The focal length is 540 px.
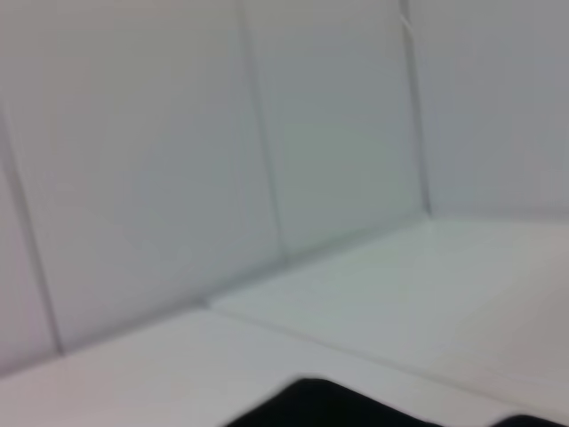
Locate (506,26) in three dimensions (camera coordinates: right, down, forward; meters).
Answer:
(0.326, -0.285, 0.820)

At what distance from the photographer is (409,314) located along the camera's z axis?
0.622 metres

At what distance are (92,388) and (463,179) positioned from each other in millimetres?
675

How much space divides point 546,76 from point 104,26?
619mm

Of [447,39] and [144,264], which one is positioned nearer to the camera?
[144,264]

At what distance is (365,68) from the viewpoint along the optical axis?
34.88 inches

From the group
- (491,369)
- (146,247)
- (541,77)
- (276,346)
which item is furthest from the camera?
(541,77)

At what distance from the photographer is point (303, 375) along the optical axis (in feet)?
1.697

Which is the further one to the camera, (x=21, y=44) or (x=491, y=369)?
(x=21, y=44)

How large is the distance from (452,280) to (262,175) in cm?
30.4

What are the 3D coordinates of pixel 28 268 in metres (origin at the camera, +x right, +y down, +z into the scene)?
(-0.302, 0.062, 0.630)

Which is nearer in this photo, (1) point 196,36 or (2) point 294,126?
(1) point 196,36

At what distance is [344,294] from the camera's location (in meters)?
0.715

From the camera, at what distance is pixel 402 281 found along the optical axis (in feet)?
2.395

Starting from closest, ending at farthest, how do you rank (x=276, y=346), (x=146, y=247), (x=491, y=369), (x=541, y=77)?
(x=491, y=369) < (x=276, y=346) < (x=146, y=247) < (x=541, y=77)

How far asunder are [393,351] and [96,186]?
39.9 cm

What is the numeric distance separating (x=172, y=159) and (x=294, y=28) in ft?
0.891

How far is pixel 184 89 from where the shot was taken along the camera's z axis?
0.708 meters

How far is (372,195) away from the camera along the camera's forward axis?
92.7 centimetres

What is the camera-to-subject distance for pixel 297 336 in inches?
23.90

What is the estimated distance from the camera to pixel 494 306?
1.997 ft

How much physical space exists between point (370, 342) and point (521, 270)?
0.870ft

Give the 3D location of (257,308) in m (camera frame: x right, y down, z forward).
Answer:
(-0.043, 0.124, 0.714)
